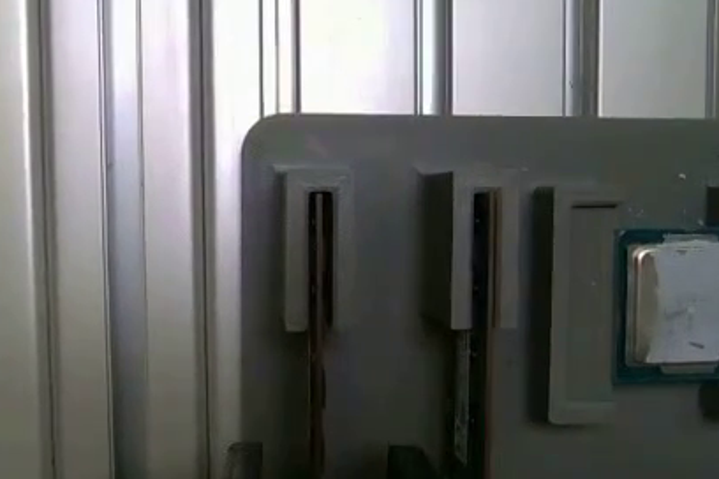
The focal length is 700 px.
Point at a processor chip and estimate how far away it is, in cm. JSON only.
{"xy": [686, 305], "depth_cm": 16.4}
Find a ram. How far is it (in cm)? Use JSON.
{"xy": [316, 298], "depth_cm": 15.0}
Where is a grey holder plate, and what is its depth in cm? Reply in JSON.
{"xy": [400, 191], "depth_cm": 16.8}
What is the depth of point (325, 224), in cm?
15.2
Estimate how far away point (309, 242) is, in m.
0.152
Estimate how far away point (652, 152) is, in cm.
17.2
